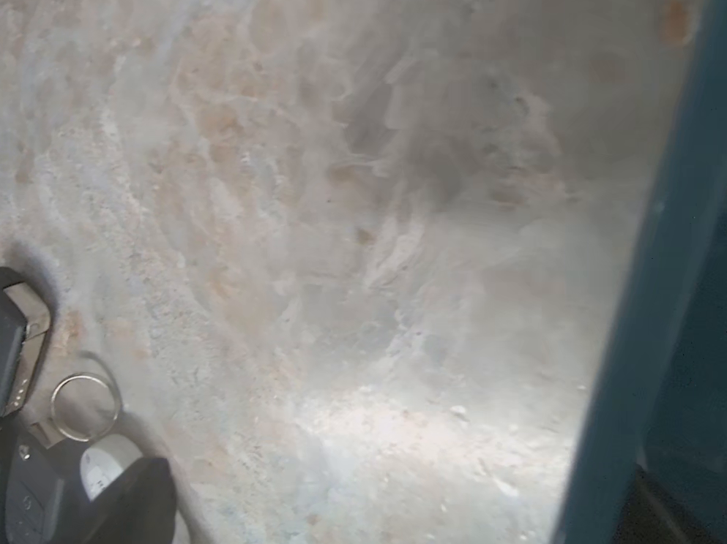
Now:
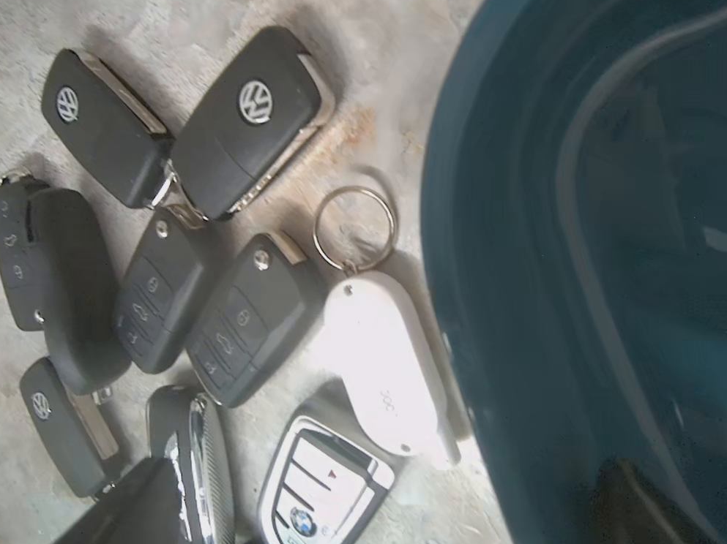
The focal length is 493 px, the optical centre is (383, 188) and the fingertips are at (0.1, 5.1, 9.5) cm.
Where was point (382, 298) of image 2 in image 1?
[108, 459]
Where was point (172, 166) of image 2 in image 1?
out of view
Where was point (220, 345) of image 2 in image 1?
[21, 530]
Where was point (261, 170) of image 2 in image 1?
[9, 380]
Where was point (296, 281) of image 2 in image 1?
[49, 463]
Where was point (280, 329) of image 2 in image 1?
[53, 504]
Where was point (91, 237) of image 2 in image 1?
out of view
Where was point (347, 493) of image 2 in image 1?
out of view
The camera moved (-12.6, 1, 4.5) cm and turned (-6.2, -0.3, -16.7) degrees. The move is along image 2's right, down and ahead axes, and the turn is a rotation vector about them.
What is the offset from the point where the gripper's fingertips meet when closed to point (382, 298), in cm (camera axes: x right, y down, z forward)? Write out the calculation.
Same point in image 1: (108, 459)
Lens distortion: small
Without the rotation = (108, 459) rotated by (6.2, 0.3, 16.7) degrees = (67, 309)
Shift in x = 67 - 382 = -315 px
Pixels from centre = 67 - 383 = -316 px
Depth = (focal length × move right - pixels from centre × move ahead) / shift = (493 × (-12.6) - (-316) × 4.5) / (-315) = (-6211.8 - (-1422)) / (-315) = -4789.8 / (-315) = 15.2 cm
Right of the camera ≈ 0.0 cm
Down from the camera ≈ 3.2 cm
From the fingertips = (right, down, depth) - fingertips = (0.0, 3.2, 15.2) - (0.1, 5.1, 9.5) = (-0.1, -1.9, 5.7) cm
Between the fingers? no
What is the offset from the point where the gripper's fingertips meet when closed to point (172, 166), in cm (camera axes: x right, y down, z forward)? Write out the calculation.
Same point in image 1: out of view, so can't triangulate
Depth by eye ≈ 18.1 cm
Right of the camera = (x - centre x) × depth / focal length = (172 - 383) × 18.1 / 493 = -7.7 cm
Down from the camera = (y - centre y) × depth / focal length = (166 - 188) × 18.1 / 493 = -0.8 cm
From the fingertips = (right, down, depth) - fingertips = (-7.7, -0.8, 18.1) - (0.1, 5.1, 9.5) = (-7.8, -5.9, 8.6) cm
Between the fingers? no
